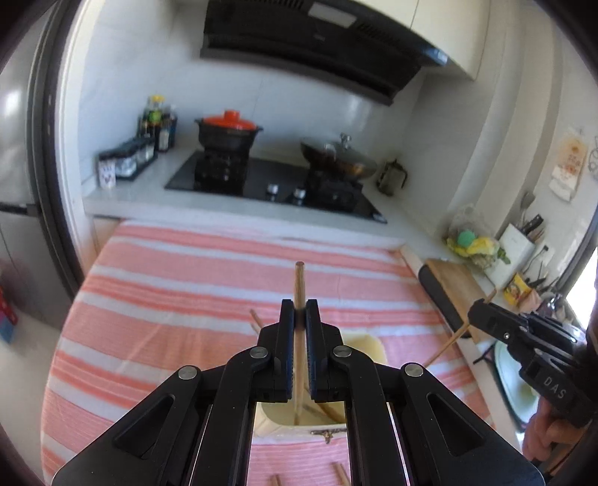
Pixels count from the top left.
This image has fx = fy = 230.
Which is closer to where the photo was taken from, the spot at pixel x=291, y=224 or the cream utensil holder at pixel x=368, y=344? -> the cream utensil holder at pixel x=368, y=344
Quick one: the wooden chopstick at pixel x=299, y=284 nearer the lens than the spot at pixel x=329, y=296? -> yes
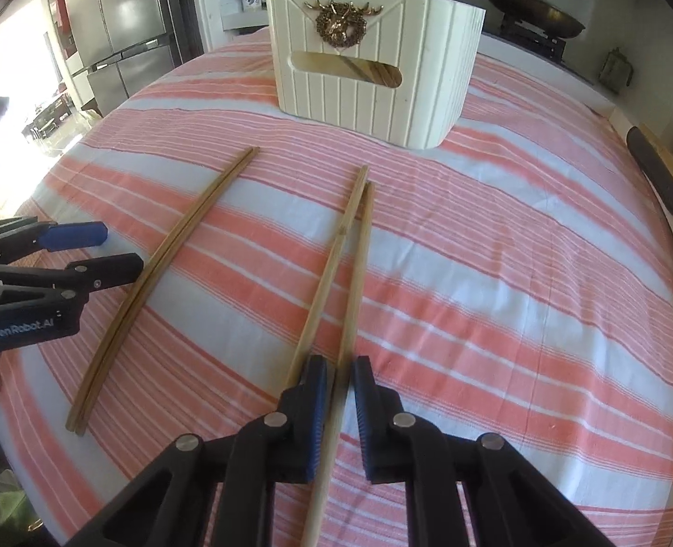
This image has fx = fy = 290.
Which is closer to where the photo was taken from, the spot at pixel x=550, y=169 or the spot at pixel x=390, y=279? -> the spot at pixel x=390, y=279
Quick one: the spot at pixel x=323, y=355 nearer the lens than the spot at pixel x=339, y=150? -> yes
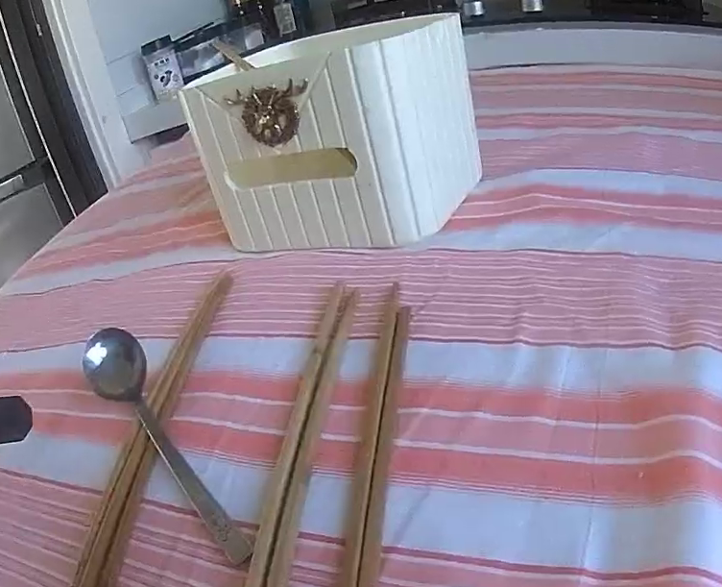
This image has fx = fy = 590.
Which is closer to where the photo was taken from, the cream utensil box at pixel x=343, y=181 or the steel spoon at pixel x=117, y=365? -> the steel spoon
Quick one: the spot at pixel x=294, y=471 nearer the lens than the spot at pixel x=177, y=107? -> yes
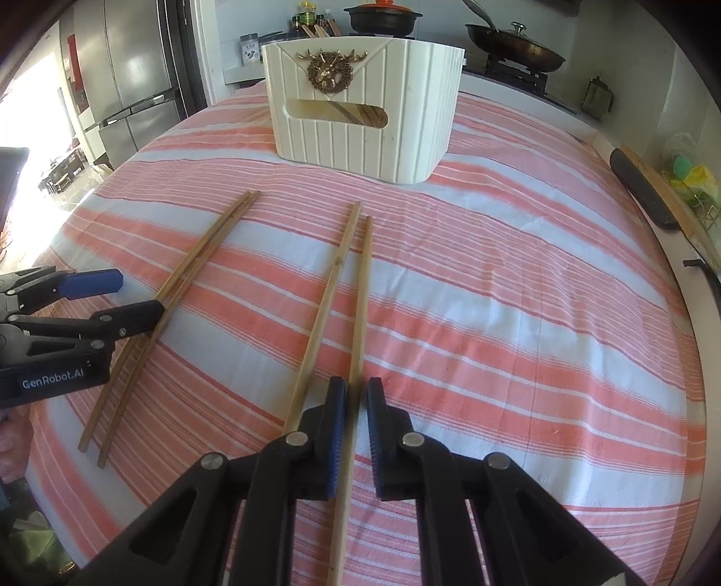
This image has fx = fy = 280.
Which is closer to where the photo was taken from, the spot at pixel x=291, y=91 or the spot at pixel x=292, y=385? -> the spot at pixel x=292, y=385
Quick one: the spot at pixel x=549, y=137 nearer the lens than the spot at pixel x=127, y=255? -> no
